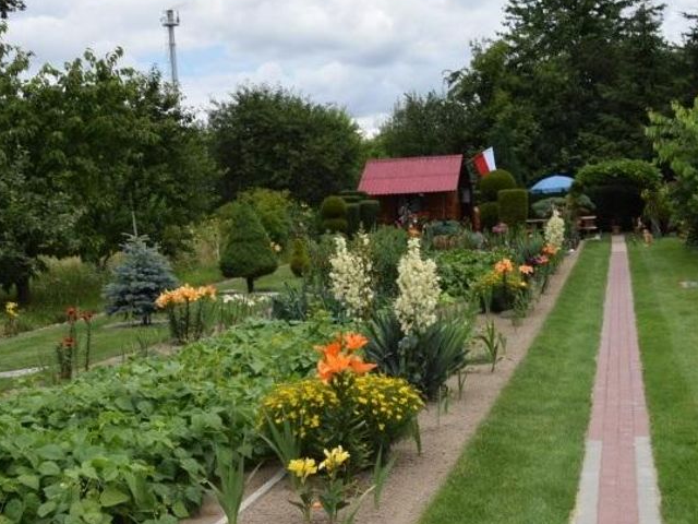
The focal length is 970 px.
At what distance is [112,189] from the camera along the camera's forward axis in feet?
77.6

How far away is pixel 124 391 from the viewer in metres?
6.85

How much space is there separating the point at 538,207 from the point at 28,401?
29776 millimetres

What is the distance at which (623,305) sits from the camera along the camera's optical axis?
53.2 feet

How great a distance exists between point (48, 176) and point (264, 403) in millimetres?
16392

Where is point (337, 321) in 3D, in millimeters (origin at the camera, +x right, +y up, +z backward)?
(-125, -683, -11217)

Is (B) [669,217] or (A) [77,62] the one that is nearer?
(A) [77,62]

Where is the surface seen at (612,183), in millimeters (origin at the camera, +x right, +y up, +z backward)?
(10001, 2977, -36118)

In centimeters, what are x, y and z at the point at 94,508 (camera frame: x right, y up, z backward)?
(-125, -122, -496)

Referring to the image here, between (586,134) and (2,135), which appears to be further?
(586,134)

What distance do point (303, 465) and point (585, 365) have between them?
601 cm

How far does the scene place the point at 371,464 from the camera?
6.60 meters

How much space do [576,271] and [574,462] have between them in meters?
16.1

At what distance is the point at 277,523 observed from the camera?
18.1 ft

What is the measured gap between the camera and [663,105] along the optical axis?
40.6 meters

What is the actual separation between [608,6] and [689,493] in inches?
1822

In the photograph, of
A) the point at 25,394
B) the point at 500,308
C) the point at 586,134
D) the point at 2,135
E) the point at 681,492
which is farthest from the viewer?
the point at 586,134

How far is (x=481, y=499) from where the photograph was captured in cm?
586

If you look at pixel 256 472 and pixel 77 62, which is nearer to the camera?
pixel 256 472

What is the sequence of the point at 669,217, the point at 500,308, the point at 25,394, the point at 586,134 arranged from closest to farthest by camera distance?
the point at 25,394, the point at 500,308, the point at 669,217, the point at 586,134

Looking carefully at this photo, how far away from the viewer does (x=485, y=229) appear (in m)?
28.6

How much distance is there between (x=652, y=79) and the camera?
138ft

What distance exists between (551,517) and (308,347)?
386 cm
